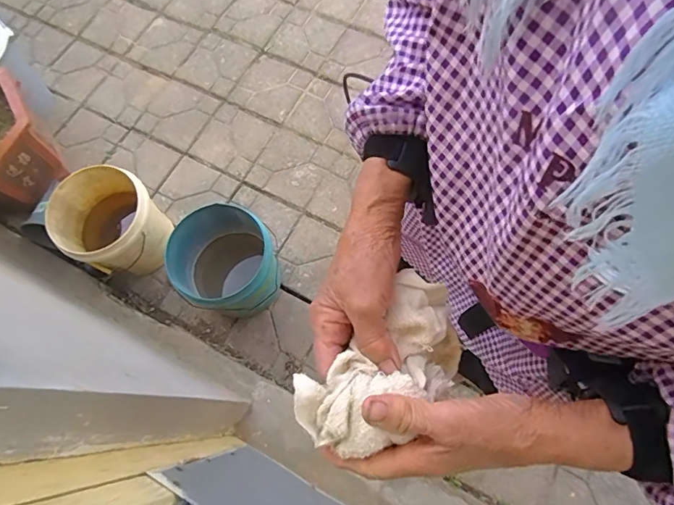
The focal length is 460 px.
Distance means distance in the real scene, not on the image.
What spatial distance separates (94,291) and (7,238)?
1.087 ft

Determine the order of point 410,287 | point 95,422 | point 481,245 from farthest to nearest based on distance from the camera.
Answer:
1. point 95,422
2. point 410,287
3. point 481,245

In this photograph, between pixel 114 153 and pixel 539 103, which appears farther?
pixel 114 153

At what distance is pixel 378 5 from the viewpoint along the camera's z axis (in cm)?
171.0

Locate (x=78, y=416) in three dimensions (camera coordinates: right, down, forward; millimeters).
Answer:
(-312, 197, 551)

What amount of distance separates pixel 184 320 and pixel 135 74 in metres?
0.95

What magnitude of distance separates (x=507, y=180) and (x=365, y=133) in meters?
0.14

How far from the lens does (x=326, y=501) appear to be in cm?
104.9

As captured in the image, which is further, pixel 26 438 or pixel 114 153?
pixel 114 153

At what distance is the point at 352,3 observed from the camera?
1.72 metres

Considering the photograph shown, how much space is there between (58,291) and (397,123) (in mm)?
1197

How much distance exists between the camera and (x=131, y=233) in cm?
118.0

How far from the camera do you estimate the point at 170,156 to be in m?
1.55

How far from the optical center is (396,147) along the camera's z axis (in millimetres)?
363

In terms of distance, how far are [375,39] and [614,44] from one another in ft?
5.34

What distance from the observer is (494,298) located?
33.5cm

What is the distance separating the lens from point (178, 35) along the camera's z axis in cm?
174.5

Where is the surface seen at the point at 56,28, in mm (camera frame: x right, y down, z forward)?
(-1092, -869, 1798)

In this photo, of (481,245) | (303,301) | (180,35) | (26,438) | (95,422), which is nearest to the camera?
(481,245)

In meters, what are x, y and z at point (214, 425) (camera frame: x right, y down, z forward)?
(-0.270, 0.383, 1.009)

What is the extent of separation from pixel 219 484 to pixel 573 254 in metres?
1.01

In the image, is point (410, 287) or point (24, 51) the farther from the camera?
point (24, 51)

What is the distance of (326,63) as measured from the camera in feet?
5.37
